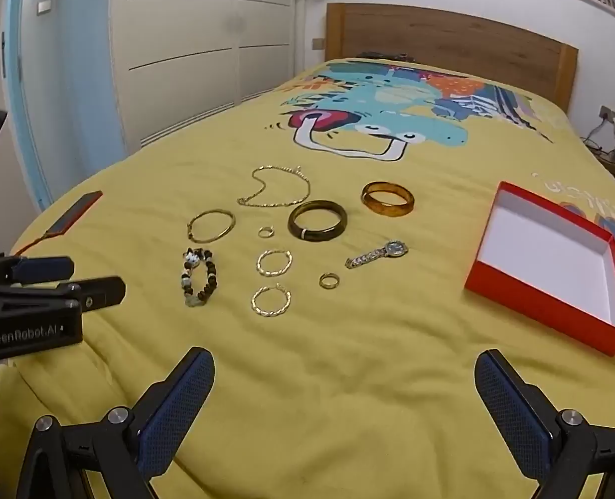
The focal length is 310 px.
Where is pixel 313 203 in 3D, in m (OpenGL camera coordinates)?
(0.008, 0.062, -0.413)

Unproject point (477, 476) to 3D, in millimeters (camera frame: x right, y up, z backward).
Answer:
(110, -154, -141)

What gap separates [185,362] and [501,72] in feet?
6.455

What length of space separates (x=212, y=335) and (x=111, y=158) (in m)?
1.145

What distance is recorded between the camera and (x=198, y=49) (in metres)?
1.111

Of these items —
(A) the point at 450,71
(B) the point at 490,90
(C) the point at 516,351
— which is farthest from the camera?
(A) the point at 450,71

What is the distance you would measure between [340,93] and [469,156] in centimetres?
63.7

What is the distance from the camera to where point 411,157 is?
52.1 centimetres

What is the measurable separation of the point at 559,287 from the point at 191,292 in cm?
41.5

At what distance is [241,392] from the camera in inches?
8.61

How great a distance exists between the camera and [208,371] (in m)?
0.099

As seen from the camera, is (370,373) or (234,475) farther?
(370,373)

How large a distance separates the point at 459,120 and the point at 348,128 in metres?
0.407

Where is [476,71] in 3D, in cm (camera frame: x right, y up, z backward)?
(94.0, 105.8, -137.0)

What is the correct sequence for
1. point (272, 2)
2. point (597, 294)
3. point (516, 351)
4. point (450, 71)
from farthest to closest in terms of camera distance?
point (272, 2) → point (450, 71) → point (597, 294) → point (516, 351)

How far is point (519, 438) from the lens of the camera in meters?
0.059

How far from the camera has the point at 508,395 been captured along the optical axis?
70mm

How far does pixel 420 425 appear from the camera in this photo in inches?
7.17

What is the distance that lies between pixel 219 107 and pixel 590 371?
5.406ft

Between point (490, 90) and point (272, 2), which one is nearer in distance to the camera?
point (490, 90)

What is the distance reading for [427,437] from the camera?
17.3 centimetres

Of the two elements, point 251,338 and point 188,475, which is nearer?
point 188,475

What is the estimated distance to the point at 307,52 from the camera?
1832 millimetres
